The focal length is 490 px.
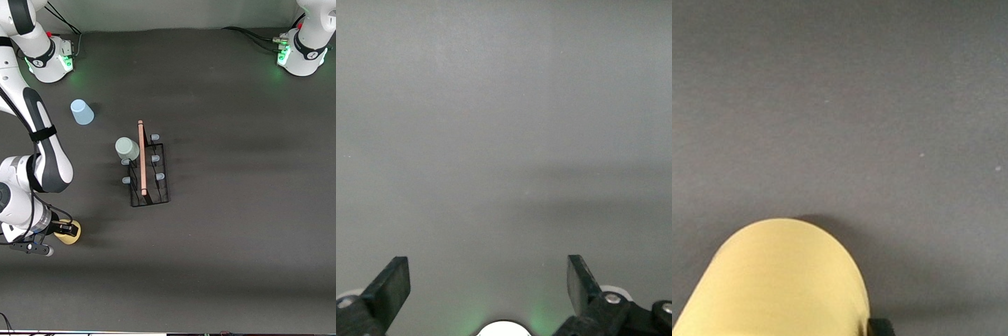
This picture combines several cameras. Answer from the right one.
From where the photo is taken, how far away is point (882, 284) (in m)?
0.21

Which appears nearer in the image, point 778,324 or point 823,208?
point 778,324

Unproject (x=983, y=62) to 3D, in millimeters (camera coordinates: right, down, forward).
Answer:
(57, -42, 202)

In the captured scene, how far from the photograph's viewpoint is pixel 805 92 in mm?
201

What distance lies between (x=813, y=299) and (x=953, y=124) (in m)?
0.10

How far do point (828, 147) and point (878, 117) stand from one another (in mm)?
24

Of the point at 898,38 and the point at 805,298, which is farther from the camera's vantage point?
the point at 898,38

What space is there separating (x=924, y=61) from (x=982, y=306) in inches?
4.11

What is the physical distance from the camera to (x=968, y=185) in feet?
0.67

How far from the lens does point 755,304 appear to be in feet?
0.42

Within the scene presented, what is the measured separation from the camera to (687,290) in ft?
0.68

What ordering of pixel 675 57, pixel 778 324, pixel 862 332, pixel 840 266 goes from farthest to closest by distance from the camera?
pixel 675 57 → pixel 840 266 → pixel 862 332 → pixel 778 324

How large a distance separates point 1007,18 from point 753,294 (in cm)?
14.7

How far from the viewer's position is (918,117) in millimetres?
203

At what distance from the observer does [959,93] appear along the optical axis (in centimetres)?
20.2

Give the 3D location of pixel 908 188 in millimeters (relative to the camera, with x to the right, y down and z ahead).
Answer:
(27, 8, 205)

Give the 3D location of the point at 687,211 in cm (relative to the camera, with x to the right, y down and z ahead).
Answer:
(-6.6, 1.9, 20.4)

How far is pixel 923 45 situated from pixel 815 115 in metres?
0.05

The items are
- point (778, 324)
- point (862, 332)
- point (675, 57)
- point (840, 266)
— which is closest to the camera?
point (778, 324)

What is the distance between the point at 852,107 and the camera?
0.663 feet

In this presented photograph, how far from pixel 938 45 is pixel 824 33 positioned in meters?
0.05

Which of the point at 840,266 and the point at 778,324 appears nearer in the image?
the point at 778,324

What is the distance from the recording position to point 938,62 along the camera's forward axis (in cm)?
20.1
